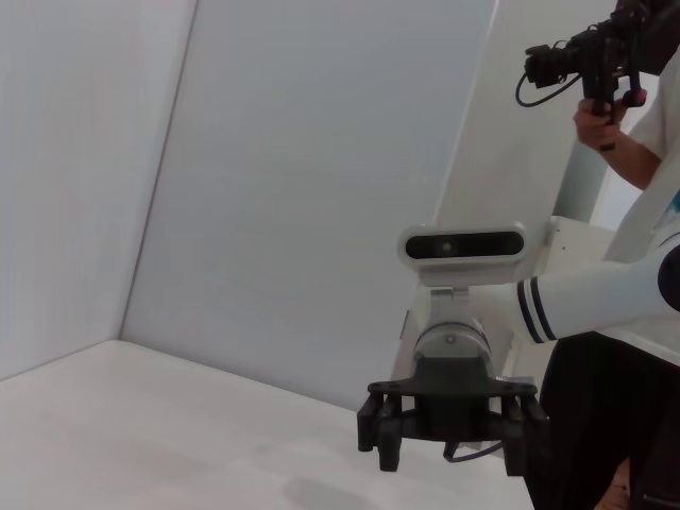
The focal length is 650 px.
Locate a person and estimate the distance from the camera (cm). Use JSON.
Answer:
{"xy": [634, 162], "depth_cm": 107.0}

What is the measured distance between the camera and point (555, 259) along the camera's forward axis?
183.6 centimetres

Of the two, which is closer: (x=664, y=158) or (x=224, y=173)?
(x=224, y=173)

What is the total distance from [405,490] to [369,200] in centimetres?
38.2

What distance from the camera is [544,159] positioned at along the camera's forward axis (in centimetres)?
179.6

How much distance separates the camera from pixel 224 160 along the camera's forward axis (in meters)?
0.905

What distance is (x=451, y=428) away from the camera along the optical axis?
0.484 metres

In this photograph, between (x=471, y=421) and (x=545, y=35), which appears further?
(x=545, y=35)

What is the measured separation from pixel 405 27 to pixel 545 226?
1.123 metres

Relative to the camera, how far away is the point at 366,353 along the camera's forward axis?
2.982ft

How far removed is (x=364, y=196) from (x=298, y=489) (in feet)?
1.342

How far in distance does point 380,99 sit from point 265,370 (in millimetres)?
411

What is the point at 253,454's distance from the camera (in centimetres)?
68.8

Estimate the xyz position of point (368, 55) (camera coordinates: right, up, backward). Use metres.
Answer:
(0.047, 0.272, -0.871)

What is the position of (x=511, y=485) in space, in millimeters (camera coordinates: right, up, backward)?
(217, -275, -791)

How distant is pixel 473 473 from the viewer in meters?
0.795

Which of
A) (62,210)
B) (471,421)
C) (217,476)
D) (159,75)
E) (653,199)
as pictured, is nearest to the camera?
(471,421)

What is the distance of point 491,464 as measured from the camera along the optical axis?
2.753ft
